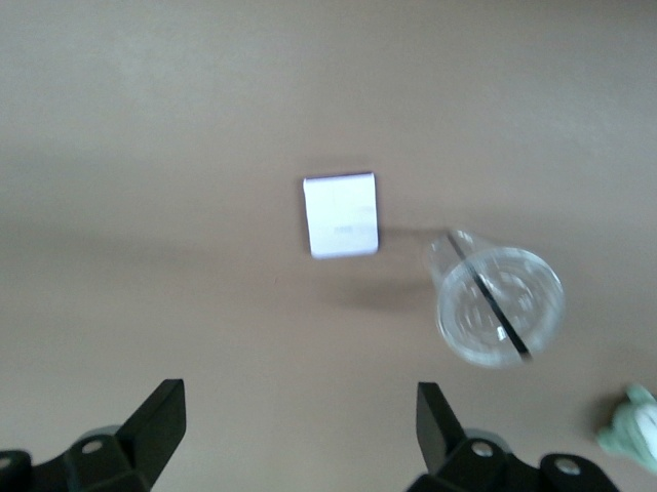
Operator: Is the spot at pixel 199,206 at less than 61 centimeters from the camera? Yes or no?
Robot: Yes.
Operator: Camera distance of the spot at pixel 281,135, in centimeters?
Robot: 41.7 centimeters.
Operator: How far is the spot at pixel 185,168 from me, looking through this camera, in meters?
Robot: 0.428 meters.
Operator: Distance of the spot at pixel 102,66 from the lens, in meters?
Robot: 0.400 meters.
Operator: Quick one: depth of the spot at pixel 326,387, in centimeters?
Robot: 50.3 centimeters.
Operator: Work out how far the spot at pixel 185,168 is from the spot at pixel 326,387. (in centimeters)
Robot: 31.4 centimeters.
